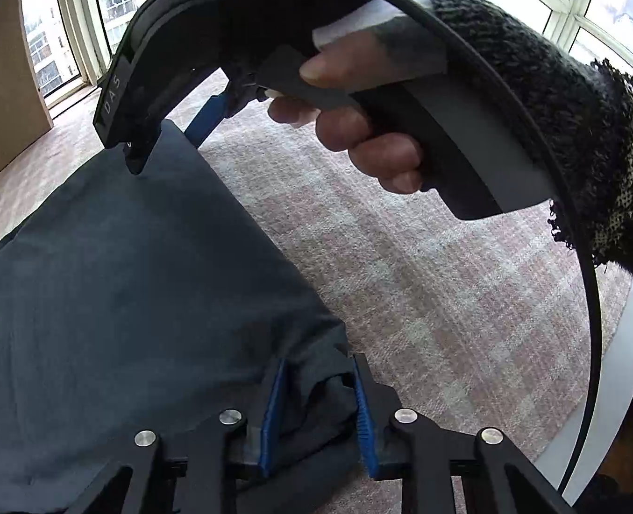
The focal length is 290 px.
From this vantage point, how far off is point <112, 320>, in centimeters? Roughly 12.1 cm
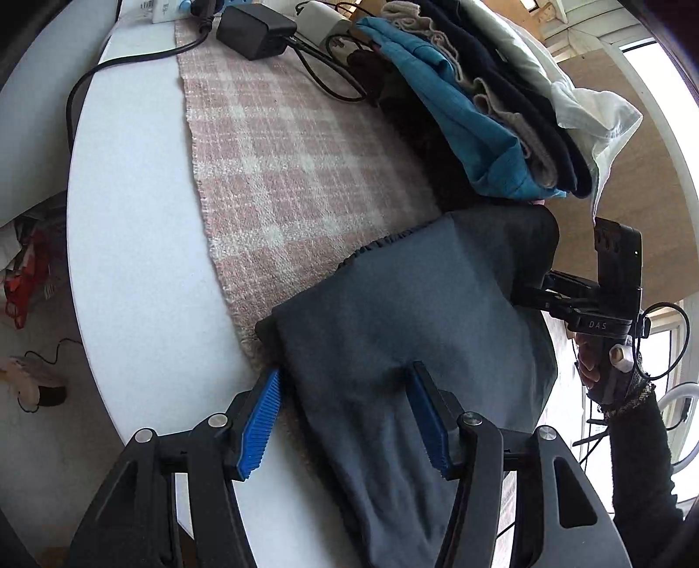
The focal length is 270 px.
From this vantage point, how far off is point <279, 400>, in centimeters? Roughly 11.2 cm
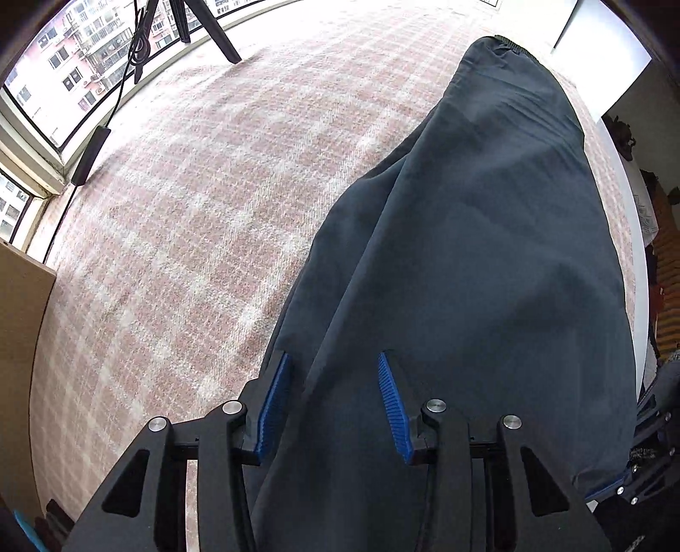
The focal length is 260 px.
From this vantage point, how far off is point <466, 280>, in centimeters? Roughly 12.6 cm
